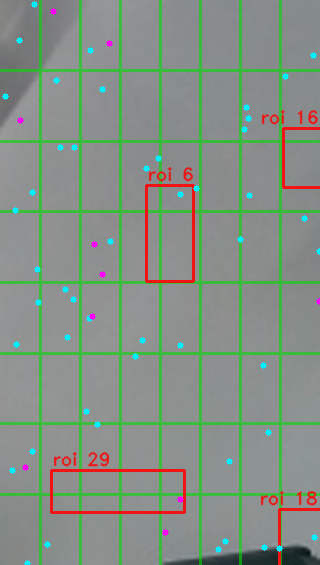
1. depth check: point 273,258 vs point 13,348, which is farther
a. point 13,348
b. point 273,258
a
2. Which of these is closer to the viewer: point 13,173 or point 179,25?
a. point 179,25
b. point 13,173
a
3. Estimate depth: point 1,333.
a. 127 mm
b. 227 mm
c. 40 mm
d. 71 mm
b
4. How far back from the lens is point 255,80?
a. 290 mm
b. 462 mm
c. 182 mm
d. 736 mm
c
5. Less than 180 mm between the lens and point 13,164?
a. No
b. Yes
a
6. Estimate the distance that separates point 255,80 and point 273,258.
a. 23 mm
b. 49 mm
b
